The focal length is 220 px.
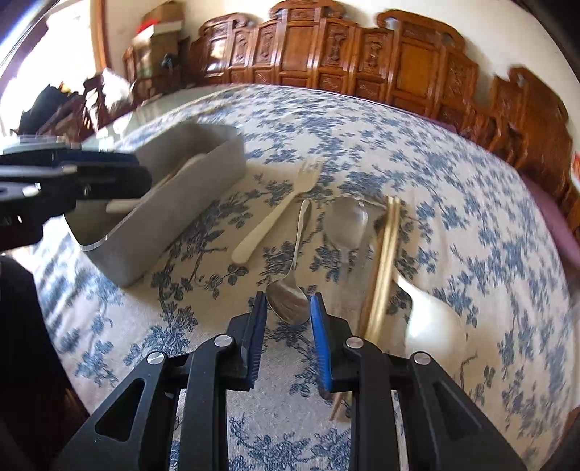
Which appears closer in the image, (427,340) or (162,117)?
(427,340)

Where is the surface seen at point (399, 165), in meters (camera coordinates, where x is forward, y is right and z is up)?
(0.281, 0.161, 0.116)

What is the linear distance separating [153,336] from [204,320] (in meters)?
0.043

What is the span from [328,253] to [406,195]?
137mm

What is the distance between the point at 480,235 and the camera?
0.196m

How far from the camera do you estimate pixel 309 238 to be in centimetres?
19.0

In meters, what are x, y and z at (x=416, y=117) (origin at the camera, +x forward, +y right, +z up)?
(0.480, 0.361, 0.359)

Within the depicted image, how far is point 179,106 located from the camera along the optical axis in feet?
1.726

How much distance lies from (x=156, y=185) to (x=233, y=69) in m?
1.587

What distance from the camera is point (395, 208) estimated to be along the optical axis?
0.674ft

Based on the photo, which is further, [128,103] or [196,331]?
[128,103]

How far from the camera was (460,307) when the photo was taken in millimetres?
143

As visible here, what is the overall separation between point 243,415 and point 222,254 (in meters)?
0.124

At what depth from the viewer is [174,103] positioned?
57.6 centimetres

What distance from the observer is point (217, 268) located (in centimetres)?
17.1

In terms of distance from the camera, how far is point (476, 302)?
0.144 m

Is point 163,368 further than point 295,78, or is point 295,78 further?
point 295,78

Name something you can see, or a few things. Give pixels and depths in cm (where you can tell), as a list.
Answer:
- larger steel spoon (346, 225): 19.7 cm
- cream fork (272, 221): 20.2 cm
- white soup spoon (431, 319): 11.4 cm
- small steel spoon (290, 301)
